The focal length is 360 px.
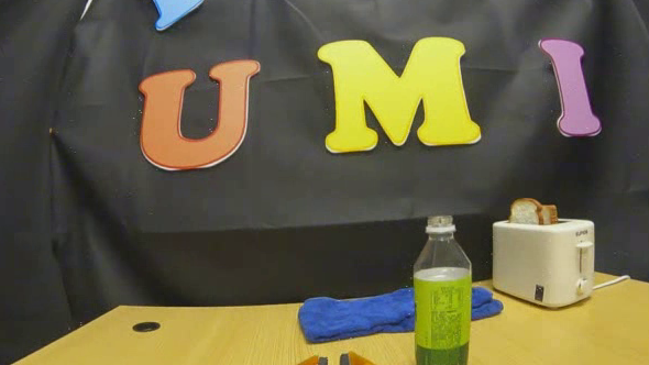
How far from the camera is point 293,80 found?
80.4 cm

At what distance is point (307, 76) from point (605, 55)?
0.780 m

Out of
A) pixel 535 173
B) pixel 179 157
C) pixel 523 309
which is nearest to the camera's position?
pixel 523 309

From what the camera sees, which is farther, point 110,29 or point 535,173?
point 110,29

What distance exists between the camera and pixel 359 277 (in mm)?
710

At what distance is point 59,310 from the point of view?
0.663m

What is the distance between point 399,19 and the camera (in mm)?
791

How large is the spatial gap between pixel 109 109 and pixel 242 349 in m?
0.783

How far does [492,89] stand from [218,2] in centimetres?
80.5

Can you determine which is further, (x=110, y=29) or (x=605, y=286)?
(x=110, y=29)

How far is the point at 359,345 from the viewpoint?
1.487 feet

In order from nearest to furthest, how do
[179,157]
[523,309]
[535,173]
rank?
[523,309] < [535,173] < [179,157]

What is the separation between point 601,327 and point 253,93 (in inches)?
34.84

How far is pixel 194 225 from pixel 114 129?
0.387 metres

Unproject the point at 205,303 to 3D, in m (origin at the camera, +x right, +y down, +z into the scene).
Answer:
(-0.282, 0.318, 0.734)

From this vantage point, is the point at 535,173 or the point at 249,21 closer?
the point at 535,173

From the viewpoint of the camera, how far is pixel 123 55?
852 mm

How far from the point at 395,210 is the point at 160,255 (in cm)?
55.7

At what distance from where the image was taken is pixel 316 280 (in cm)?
71.5

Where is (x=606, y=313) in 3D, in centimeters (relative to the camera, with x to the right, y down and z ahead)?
(46.7, 23.3, 39.3)

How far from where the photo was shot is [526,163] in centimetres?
68.9

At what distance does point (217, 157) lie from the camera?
0.776 meters

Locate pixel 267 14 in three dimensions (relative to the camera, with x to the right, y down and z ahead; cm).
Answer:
(-15.6, -52.9, 85.2)
